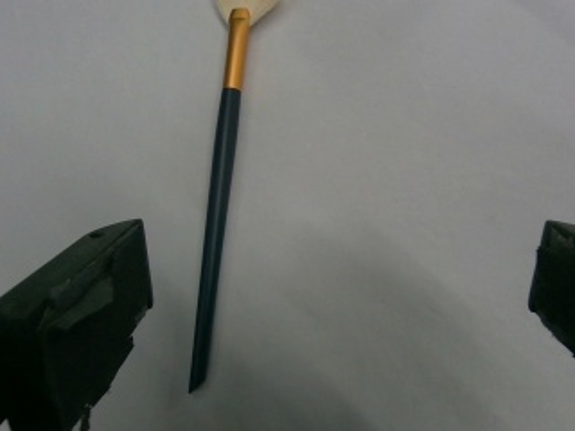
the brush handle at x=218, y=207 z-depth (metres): 0.143
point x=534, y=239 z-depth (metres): 0.139
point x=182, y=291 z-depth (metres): 0.141
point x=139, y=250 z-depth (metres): 0.087
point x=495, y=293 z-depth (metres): 0.136
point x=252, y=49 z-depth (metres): 0.158
